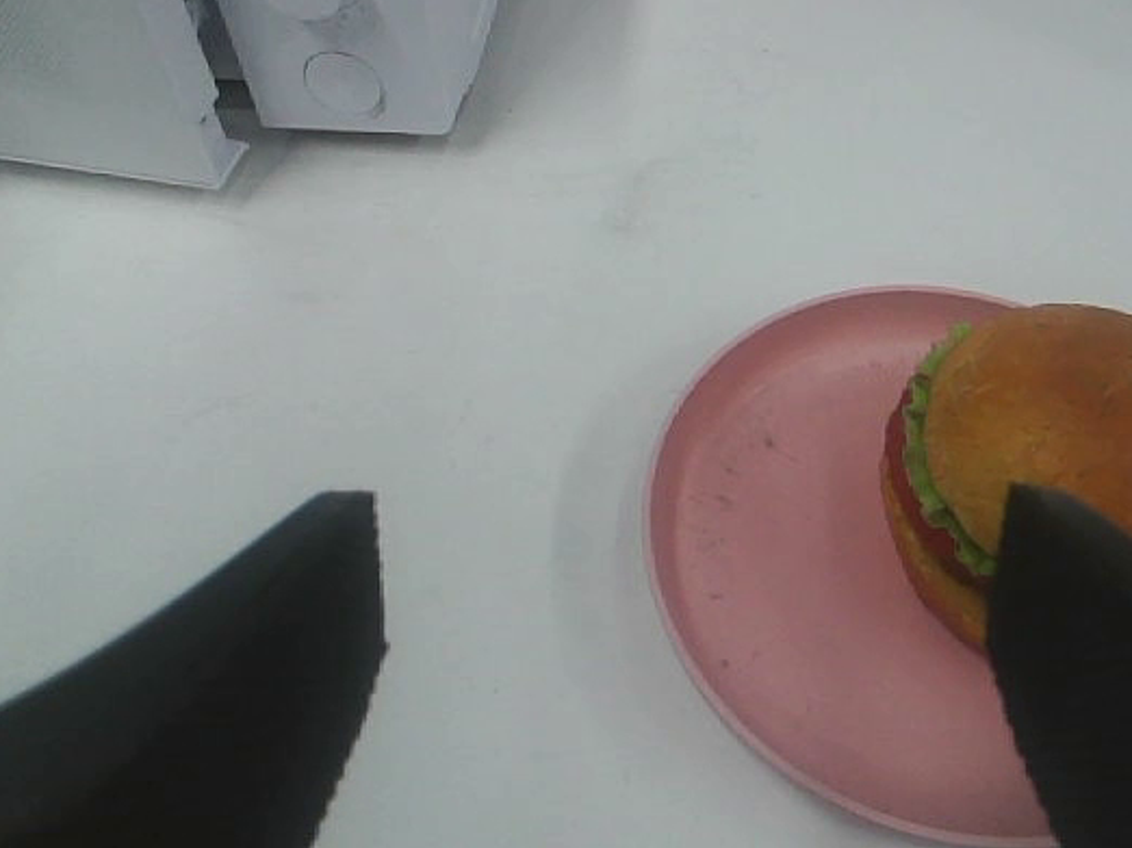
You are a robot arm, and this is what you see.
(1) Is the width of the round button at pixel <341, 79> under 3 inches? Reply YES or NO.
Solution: YES
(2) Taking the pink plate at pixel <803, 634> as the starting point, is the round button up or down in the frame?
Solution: up
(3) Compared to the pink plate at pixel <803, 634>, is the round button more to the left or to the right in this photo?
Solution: left
